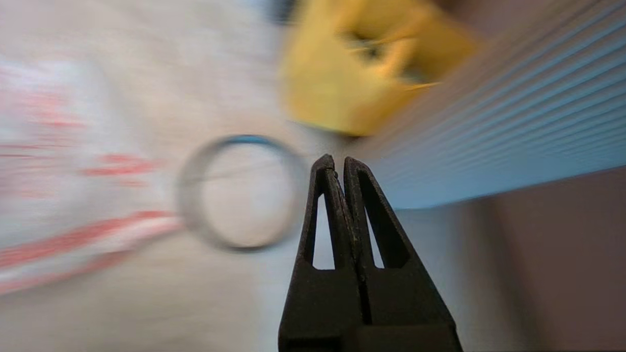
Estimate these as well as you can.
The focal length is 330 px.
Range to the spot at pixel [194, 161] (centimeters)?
69.9
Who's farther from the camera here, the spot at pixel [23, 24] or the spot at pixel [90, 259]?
spot at pixel [23, 24]
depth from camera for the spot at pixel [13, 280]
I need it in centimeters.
48.6
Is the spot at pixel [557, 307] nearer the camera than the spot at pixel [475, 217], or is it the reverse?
spot at pixel [557, 307]
